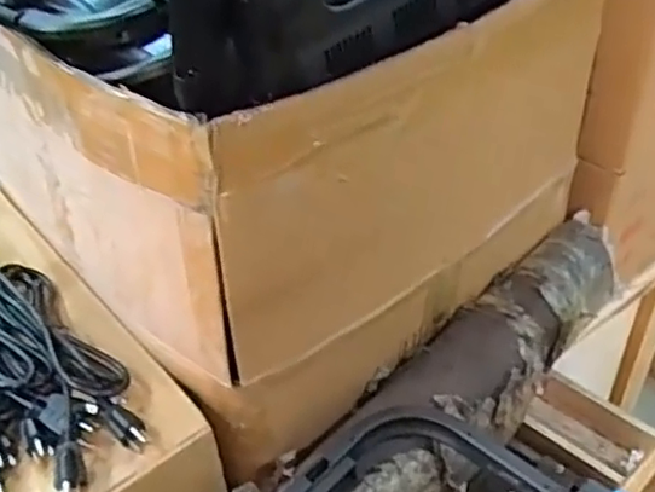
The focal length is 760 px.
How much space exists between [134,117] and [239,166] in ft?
0.280

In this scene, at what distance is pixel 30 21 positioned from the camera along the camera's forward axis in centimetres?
58.2

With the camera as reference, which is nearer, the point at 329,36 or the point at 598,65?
the point at 329,36

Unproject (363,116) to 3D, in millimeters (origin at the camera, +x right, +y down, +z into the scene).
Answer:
(27, -98, 577)

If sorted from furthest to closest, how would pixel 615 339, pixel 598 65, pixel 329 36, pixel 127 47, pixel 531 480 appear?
pixel 615 339 → pixel 598 65 → pixel 531 480 → pixel 127 47 → pixel 329 36

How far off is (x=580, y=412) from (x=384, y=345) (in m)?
0.376

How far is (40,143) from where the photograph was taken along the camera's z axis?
0.704m

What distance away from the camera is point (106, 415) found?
2.181 ft

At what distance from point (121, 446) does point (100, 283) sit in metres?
0.182

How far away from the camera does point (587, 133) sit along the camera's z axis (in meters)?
0.898

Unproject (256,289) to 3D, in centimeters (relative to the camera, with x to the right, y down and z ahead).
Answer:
(-5.7, 3.5, 60.4)

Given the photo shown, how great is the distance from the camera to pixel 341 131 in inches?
22.39

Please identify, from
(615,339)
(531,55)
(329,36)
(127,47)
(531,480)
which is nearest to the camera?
(329,36)

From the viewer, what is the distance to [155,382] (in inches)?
27.68

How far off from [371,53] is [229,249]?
179 millimetres

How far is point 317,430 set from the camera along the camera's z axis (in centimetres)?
78.0

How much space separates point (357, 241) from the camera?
0.638m

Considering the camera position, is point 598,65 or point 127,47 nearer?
point 127,47

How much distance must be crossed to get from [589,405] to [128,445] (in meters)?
0.634

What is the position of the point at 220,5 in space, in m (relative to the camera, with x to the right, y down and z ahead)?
(-0.067, -0.149, 0.473)

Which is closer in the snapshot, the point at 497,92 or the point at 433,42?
the point at 433,42

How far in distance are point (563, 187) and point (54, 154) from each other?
590 millimetres

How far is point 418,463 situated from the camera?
0.699m
